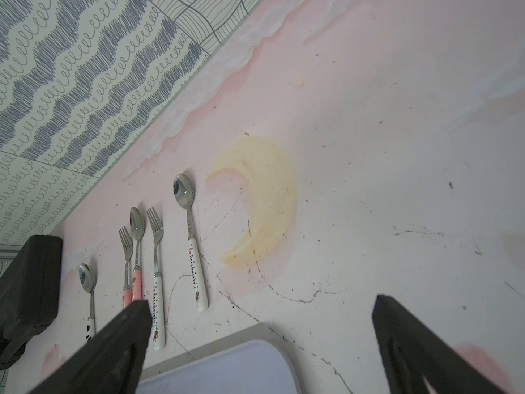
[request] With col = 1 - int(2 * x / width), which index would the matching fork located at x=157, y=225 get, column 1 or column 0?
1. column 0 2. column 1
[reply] 2
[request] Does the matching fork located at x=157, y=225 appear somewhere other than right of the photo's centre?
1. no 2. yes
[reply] 2
